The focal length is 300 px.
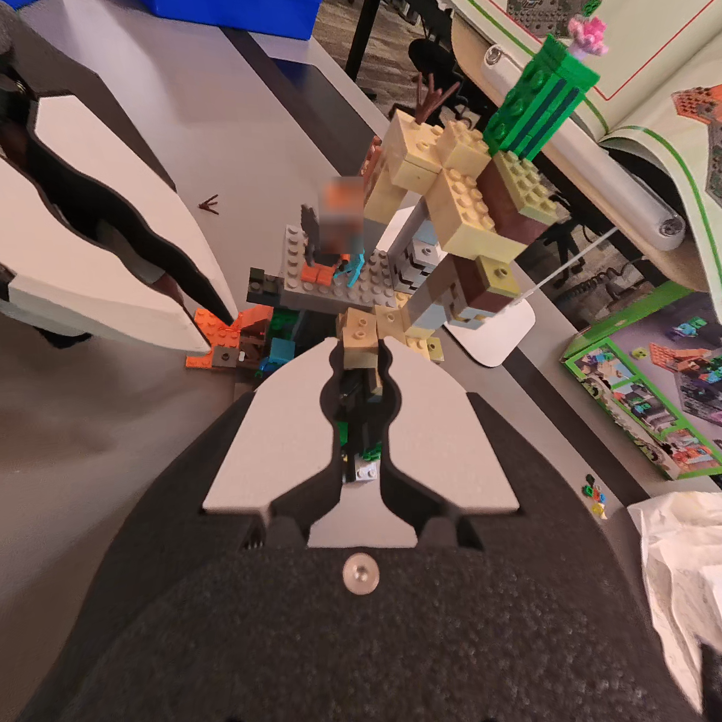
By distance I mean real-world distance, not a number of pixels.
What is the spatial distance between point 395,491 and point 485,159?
12.6 cm

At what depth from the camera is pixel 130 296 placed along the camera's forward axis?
0.332 feet

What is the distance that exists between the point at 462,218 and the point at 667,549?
366 mm

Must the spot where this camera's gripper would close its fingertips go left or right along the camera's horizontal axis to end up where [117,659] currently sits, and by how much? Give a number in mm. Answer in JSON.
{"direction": "left", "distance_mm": 33}

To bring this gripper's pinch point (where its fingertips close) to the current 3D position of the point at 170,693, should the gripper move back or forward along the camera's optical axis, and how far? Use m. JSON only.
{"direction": "back", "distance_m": 0.106}

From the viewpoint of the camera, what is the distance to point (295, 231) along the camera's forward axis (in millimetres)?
169

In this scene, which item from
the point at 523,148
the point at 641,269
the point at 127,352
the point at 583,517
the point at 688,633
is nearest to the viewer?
the point at 583,517

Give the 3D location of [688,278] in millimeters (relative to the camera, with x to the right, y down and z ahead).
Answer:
(246, -62, 228)

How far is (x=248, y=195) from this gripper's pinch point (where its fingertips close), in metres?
0.254

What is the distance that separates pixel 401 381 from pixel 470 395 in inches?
0.86

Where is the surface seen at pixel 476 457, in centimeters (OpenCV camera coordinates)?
(2.8, 2.4, 7.4)

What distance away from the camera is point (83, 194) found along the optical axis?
0.354 ft

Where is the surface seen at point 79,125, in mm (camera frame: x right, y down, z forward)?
(-99, -83, 106)

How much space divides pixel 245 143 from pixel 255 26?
29.5cm

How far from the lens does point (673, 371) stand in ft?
1.053

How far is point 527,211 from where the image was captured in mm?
103

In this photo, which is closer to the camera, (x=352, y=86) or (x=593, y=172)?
(x=593, y=172)

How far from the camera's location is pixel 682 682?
23.9 cm

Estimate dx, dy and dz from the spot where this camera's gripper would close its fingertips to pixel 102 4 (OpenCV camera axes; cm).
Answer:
(-30.1, -40.6, 20.8)

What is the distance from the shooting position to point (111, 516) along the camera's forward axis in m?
0.160

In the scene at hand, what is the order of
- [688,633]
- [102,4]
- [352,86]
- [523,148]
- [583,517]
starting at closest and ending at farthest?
[583,517] < [523,148] < [688,633] < [102,4] < [352,86]

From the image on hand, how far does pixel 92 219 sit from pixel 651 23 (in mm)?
352

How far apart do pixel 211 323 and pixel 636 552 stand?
0.440 metres

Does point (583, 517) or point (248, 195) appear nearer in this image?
point (583, 517)

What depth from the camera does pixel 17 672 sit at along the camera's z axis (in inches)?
4.98

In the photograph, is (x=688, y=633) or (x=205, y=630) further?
(x=688, y=633)

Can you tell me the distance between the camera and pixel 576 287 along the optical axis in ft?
4.475
